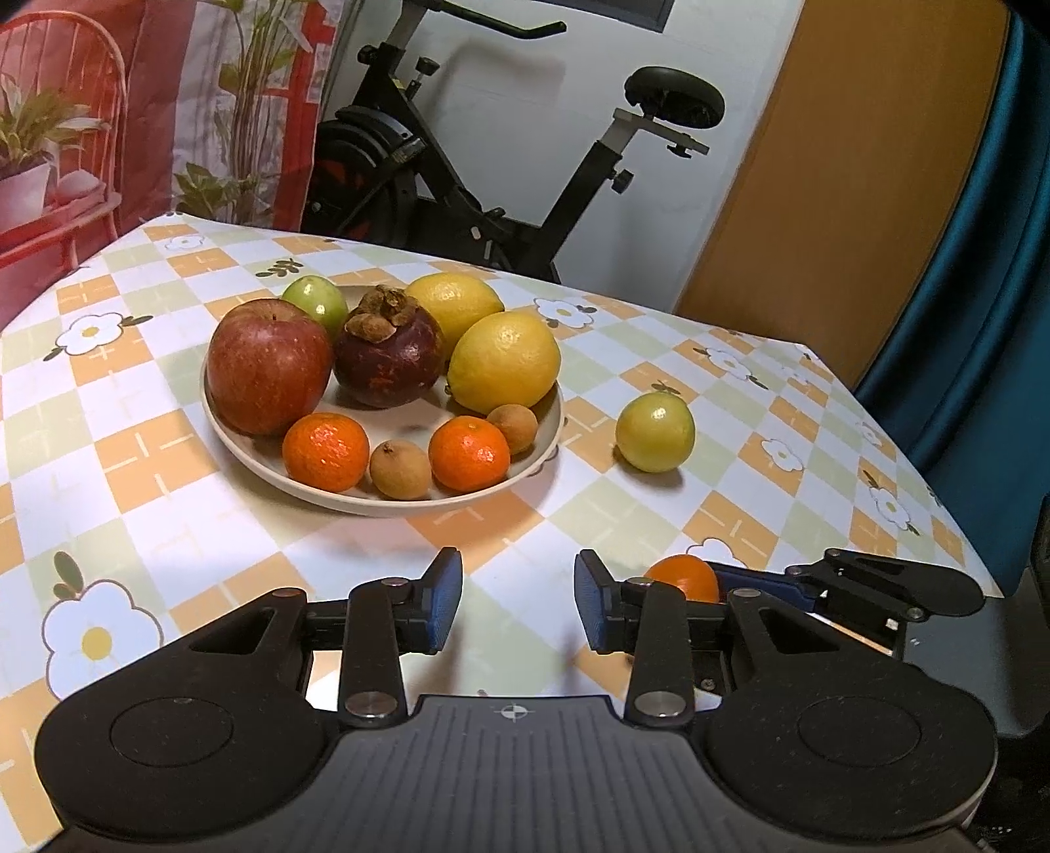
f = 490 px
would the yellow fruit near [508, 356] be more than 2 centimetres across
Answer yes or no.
Yes
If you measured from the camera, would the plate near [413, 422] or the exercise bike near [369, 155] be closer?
The plate
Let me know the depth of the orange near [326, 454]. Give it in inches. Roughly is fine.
Approximately 7 inches
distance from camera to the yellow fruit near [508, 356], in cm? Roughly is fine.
Approximately 24 centimetres
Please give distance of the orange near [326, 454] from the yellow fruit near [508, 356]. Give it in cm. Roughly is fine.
Approximately 11 centimetres
